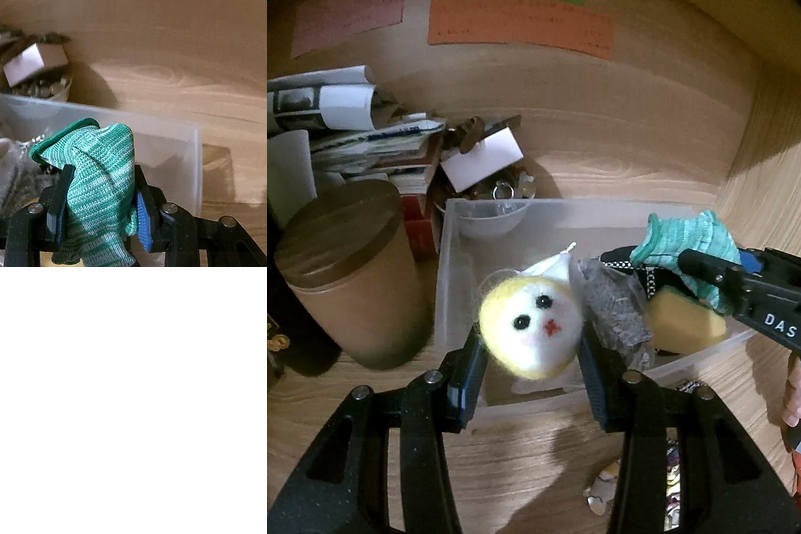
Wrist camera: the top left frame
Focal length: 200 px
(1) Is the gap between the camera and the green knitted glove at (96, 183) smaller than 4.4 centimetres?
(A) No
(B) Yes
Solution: A
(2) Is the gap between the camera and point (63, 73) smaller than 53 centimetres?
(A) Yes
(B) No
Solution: A
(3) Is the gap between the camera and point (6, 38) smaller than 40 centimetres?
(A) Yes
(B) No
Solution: A
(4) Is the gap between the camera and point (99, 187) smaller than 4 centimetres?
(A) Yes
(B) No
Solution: B
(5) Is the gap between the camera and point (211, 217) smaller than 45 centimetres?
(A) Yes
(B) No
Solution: A
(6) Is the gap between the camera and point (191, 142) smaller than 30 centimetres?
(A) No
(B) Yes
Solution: B
